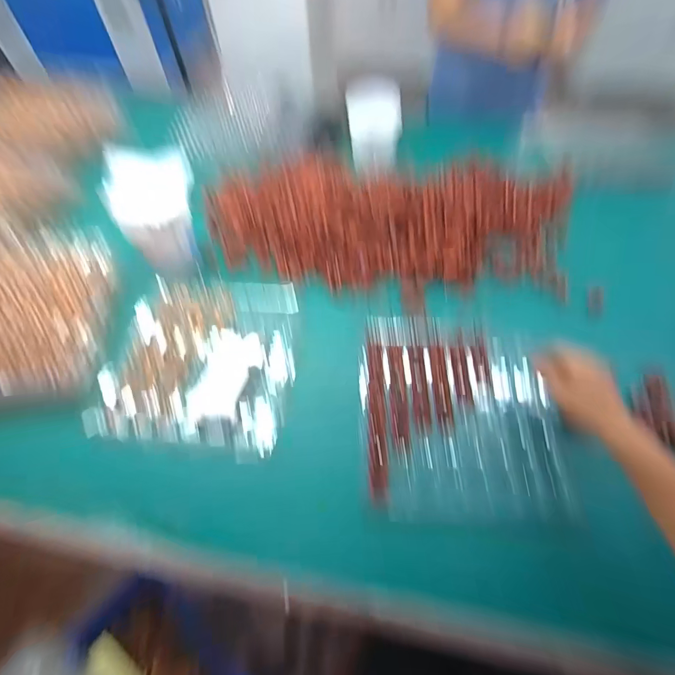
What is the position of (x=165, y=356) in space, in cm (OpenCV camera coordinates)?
(-28.8, 3.1, 61.2)

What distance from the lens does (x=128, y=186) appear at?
0.64 meters

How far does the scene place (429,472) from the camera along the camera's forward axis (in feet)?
1.65

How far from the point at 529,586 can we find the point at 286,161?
875 millimetres

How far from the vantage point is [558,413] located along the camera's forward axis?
1.693 ft

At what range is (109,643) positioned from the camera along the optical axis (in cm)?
53.8

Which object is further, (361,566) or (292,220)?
(292,220)

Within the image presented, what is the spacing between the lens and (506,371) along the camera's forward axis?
0.57 m

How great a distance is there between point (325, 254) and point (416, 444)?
38.7 cm

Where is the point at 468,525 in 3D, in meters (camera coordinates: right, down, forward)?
(0.169, 0.242, 0.472)

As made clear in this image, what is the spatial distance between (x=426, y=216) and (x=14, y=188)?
2.791ft

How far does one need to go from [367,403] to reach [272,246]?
38.3 centimetres

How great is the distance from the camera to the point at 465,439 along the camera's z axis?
0.52 m

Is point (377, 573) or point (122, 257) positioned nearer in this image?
point (377, 573)

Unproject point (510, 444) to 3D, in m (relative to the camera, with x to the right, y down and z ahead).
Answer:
(0.243, 0.150, 0.514)

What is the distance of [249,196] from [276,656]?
1097mm

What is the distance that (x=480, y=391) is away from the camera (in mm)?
559

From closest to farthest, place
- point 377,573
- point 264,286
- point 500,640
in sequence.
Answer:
1. point 500,640
2. point 377,573
3. point 264,286

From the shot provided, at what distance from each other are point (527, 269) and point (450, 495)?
459 millimetres

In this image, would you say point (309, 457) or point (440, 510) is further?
point (309, 457)

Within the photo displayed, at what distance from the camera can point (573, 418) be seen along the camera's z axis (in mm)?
477

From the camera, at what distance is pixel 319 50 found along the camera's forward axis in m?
1.81

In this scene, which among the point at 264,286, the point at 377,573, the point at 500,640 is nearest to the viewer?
the point at 500,640
